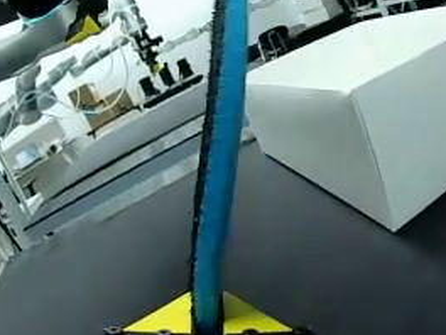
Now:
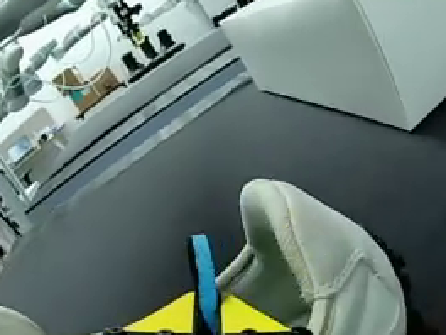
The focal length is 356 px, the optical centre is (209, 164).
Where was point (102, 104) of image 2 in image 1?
[114, 124]
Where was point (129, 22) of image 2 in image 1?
[148, 52]
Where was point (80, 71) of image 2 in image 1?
[96, 89]
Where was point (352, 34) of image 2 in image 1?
[349, 135]
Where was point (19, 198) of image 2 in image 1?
[19, 208]
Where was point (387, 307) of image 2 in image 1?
out of view
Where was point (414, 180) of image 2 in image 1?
[385, 286]
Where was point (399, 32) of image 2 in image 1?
[396, 139]
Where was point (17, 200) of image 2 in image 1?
[18, 209]
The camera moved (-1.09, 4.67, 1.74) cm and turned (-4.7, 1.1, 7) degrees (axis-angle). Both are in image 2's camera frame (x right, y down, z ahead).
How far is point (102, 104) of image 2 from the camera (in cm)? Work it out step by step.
In image 1: (114, 124)
Lens distortion: too large to triangulate
Estimated depth: about 414.9 cm
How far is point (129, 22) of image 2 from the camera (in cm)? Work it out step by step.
In image 1: (148, 52)
Lens distortion: too large to triangulate
Estimated depth: about 149.5 cm
